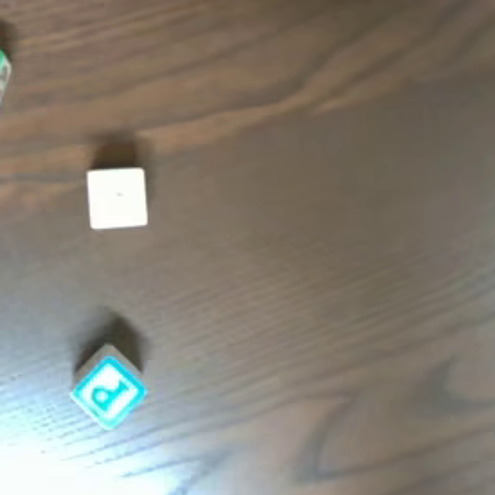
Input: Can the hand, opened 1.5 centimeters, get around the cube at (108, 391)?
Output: No.
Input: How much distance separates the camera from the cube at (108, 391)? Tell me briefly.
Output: In camera coordinates, the cube at (108, 391) has a depth of 31.4 centimeters.
